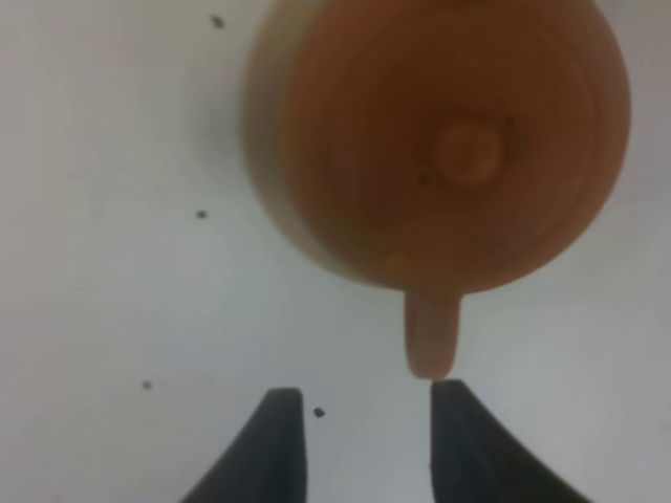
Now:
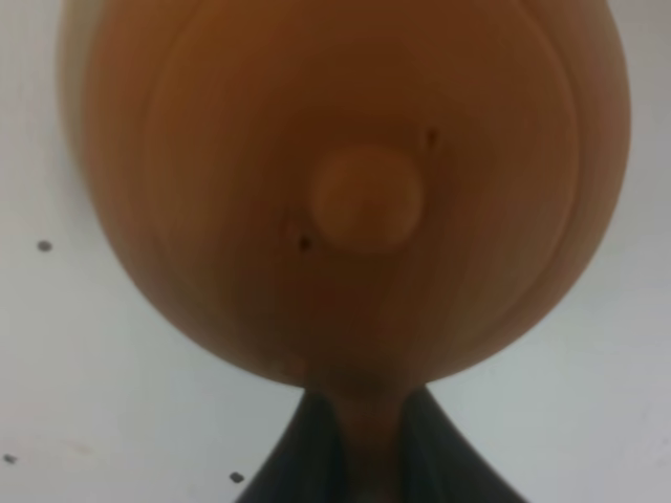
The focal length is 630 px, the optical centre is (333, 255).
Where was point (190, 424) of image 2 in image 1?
[293, 364]
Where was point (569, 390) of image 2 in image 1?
[591, 357]
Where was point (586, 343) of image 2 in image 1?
[605, 318]
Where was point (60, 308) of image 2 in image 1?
[209, 264]
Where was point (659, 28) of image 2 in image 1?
[661, 78]
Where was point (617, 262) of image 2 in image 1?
[629, 253]
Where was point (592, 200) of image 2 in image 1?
[611, 203]
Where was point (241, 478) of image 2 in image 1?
[322, 413]
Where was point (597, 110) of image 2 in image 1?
[615, 136]
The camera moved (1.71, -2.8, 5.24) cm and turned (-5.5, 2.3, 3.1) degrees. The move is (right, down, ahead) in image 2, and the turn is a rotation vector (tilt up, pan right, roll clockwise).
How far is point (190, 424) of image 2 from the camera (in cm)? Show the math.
Same point in image 1: (293, 364)
Lens distortion: small
With the camera's turn undone = (293, 364) rotated by (5.5, -2.3, -3.1) degrees = (272, 305)
Shift in y = 305 - 424 = -119 px
Pixels from centre = 305 - 255 = 50 px
Depth = (focal length * move down - pixels from centre * move ahead) / shift = (630 * (-2.8) - 50 * 5.24) / (-119) = (-1764 - 262) / (-119) = -2026 / (-119) = 17.0 cm
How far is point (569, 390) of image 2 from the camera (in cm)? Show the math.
Same point in image 1: (591, 357)
Lens distortion: small
With the camera's turn undone = (591, 357) rotated by (5.5, -2.3, -3.1) degrees = (563, 282)
Shift in y = 282 - 390 = -108 px
Pixels from centre = 282 - 255 = 27 px
Depth = (focal length * move down - pixels from centre * move ahead) / shift = (630 * (-2.8) - 27 * 5.24) / (-108) = (-1764 - 141.48) / (-108) = -1905.48 / (-108) = 17.6 cm
